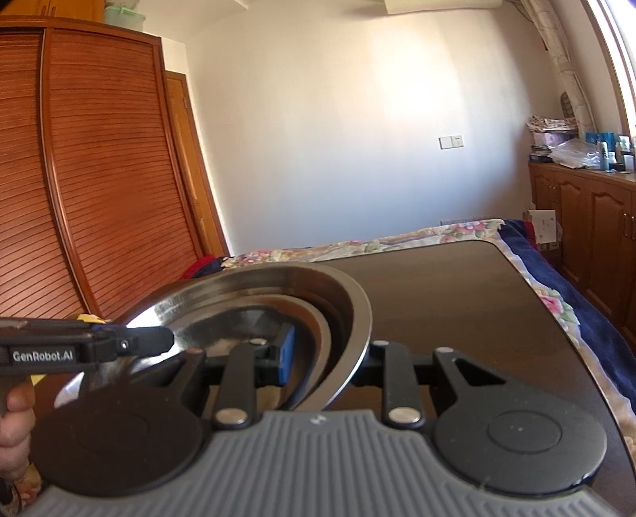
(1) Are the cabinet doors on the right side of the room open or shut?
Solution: The cabinet doors on the right are shut.
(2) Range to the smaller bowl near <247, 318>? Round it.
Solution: approx. 16 cm
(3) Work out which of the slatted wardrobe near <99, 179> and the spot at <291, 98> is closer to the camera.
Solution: the slatted wardrobe near <99, 179>
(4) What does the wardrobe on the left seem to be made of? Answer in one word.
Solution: Wood
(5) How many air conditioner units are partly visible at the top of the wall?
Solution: Just one
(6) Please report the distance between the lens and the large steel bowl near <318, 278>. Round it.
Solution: approx. 16 cm
